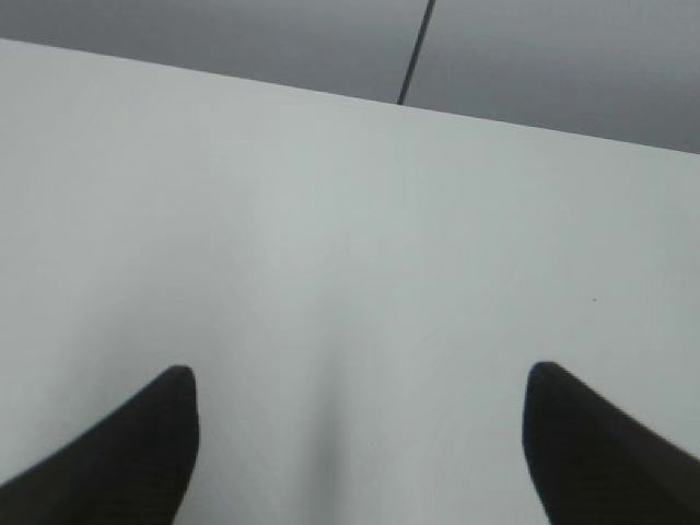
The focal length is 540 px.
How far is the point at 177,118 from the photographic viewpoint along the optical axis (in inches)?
14.96

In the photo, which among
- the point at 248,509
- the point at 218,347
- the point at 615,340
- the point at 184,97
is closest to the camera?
the point at 248,509

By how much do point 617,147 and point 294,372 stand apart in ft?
1.141

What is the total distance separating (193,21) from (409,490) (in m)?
0.418

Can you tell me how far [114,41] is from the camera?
490 millimetres

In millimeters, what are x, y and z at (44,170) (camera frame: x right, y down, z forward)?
(-185, -45, 328)

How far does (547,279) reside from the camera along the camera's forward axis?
0.345m

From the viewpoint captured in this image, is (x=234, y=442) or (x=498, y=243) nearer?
(x=234, y=442)

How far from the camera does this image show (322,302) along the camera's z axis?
303 mm

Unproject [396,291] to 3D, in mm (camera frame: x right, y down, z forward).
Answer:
(28, 28, 317)

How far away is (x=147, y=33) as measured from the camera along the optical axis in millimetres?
485

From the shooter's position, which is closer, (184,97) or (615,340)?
(615,340)

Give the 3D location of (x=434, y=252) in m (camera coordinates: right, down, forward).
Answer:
(0.054, 0.005, 0.343)

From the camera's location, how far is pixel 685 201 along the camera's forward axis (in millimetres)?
427

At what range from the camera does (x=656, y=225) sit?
401 millimetres

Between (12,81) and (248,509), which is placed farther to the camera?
(12,81)

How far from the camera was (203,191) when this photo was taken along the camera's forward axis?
340 millimetres

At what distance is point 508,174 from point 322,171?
0.470ft

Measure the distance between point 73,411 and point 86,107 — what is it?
21.9 centimetres

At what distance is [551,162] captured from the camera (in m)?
0.428

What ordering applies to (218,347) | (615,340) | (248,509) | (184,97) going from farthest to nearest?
(184,97)
(615,340)
(218,347)
(248,509)

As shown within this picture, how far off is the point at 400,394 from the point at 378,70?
13.14 inches

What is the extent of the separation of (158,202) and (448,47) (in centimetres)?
30.5
